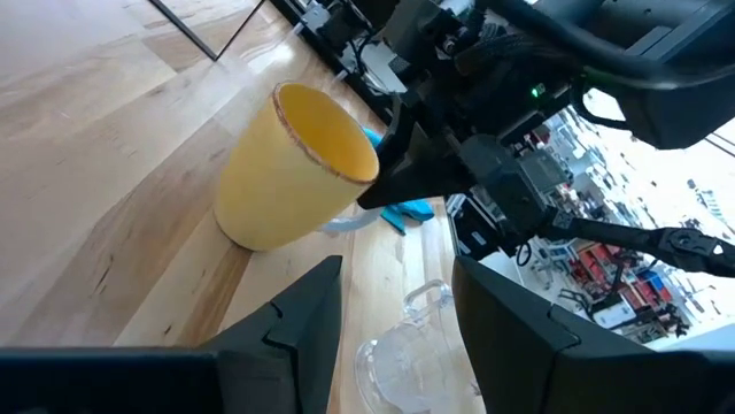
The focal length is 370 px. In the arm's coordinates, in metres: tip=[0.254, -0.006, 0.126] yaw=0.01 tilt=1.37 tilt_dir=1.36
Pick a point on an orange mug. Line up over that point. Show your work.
Orange mug: pixel (292, 167)
Where the gripper would land: below the image
Error right in the image ≈ -0.018 m
Error up in the image ≈ 0.105 m
Image right, in the arm's axes = (cos(yaw), sin(yaw)) = (cos(0.01), sin(0.01)) = (1.000, 0.010)
Image up, in the arm's axes = (-sin(yaw), cos(yaw)) = (-0.010, 1.000)
Move = error right * image right + error up * image up = -0.018 * (1.000, 0.010) + 0.105 * (-0.010, 1.000) = (-0.019, 0.105) m
Target = tip + move = (0.254, -0.006) + (-0.019, 0.105) = (0.235, 0.099) m
Length of the move = sqrt((-0.019)^2 + 0.105^2) = 0.107 m
Lined up before the move (within 0.02 m)? 0.107 >= 0.02, so no
